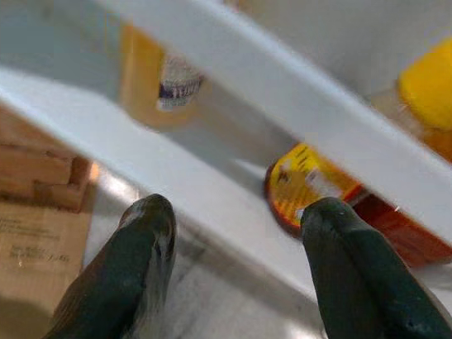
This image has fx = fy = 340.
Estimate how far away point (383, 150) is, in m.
0.118
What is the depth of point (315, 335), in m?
0.516
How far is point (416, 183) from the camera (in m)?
0.122
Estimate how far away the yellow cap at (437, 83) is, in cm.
12.4
